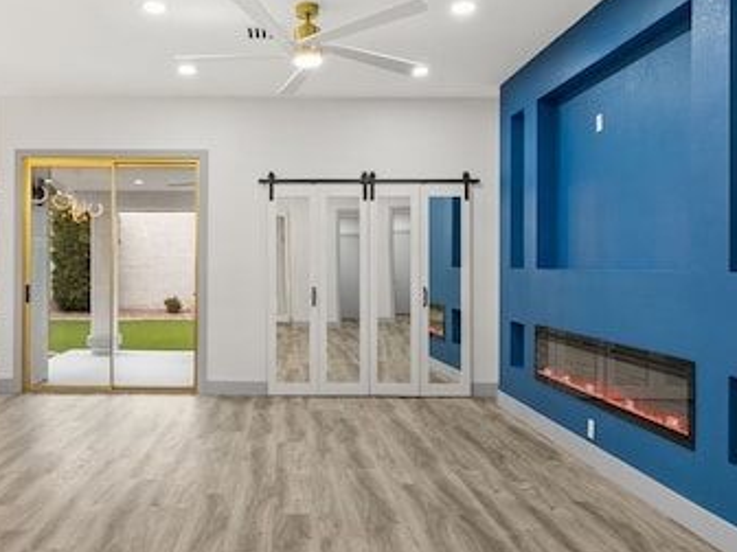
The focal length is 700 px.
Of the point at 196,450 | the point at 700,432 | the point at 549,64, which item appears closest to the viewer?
the point at 700,432

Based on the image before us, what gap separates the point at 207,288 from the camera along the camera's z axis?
7211 mm

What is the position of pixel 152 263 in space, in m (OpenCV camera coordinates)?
(-2.71, -0.15, 8.47)

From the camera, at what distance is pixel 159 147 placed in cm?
715

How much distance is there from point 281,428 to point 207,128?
3.28 meters

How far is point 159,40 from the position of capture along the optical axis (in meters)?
5.38

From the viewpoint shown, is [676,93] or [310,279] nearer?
[676,93]

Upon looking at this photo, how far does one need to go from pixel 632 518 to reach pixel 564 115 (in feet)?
11.2

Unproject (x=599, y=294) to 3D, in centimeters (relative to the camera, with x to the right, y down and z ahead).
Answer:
(153, 12, 504)

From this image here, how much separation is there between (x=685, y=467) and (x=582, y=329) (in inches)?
58.3

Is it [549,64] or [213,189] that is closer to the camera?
[549,64]

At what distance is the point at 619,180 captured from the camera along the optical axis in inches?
206

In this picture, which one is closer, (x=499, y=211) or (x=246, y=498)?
(x=246, y=498)

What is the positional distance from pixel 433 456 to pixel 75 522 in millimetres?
2557

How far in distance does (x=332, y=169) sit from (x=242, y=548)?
4749mm

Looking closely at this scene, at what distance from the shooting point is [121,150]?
7.09 meters

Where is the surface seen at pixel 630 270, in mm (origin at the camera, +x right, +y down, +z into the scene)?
(1671, -38, 4864)

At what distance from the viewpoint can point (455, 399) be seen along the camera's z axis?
740 cm

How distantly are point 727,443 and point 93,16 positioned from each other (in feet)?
15.5

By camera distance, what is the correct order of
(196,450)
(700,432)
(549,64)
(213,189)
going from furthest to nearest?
(213,189)
(549,64)
(196,450)
(700,432)

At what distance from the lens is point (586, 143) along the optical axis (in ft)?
18.9

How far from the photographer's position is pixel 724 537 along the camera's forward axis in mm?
3625

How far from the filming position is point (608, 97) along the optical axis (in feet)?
17.7
